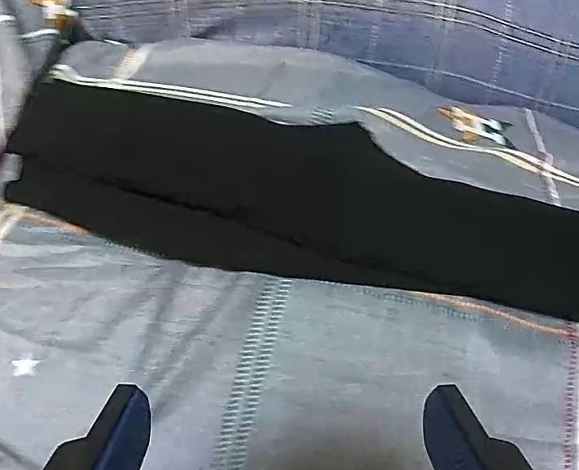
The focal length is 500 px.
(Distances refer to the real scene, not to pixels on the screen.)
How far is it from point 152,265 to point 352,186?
0.160 m

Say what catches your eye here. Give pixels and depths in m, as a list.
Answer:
- bed [367, 357]: 0.316 m
- black pants [286, 210]: 0.362 m

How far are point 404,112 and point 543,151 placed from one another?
0.547 ft

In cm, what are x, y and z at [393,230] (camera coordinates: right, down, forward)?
(7.7, -0.4, 36.3)

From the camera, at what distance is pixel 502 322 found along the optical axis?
0.341m

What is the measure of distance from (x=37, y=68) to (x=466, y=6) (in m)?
0.483

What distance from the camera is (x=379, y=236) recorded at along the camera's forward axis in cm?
35.7

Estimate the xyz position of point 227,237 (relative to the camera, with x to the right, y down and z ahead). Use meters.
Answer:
(-0.044, 0.002, 0.350)

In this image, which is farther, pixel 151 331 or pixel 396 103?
pixel 396 103

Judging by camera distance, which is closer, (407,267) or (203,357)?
(203,357)

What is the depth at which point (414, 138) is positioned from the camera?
0.468 meters

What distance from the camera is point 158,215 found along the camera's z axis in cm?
35.4

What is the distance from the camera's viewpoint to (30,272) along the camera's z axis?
325 millimetres

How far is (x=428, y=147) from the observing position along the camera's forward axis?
462 mm

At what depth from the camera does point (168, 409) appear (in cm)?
28.0

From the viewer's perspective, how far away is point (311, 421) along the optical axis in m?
0.288

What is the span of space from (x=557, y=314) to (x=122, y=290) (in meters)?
0.325

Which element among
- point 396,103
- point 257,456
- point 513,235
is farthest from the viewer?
point 396,103
